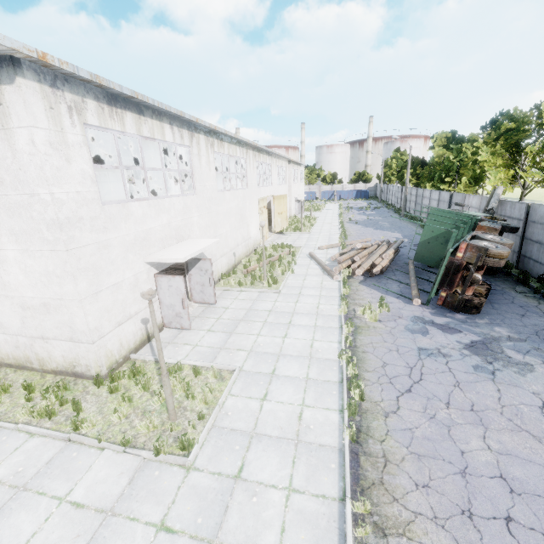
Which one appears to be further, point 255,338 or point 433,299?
point 433,299

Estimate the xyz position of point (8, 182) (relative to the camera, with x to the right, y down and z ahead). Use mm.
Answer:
(-6254, -2125, 6445)

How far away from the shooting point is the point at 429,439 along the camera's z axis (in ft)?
19.1

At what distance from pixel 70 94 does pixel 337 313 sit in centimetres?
1093

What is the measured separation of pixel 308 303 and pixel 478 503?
330 inches

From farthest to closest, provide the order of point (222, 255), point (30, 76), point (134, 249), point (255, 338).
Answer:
point (222, 255), point (255, 338), point (134, 249), point (30, 76)

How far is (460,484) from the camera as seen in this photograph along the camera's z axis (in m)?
4.97

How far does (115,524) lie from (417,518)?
5.05 meters

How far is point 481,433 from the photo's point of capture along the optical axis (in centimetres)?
590

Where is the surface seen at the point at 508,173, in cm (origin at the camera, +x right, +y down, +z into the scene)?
(1834, -761, 2108)

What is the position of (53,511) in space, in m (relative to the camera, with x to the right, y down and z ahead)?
(-3.87, 4.23, 4.80)

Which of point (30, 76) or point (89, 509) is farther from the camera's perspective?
point (30, 76)

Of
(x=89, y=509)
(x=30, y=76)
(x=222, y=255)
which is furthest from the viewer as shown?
(x=222, y=255)

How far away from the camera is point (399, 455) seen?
5.53m

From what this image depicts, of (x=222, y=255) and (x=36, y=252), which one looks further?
(x=222, y=255)

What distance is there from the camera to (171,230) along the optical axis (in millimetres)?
10969

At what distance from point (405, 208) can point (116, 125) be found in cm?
3728

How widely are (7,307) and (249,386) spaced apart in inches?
290

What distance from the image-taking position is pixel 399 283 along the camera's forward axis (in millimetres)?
14336

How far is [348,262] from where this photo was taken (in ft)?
53.4

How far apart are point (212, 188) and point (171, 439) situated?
463 inches

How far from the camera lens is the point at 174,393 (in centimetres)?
739

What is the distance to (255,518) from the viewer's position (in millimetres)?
4590
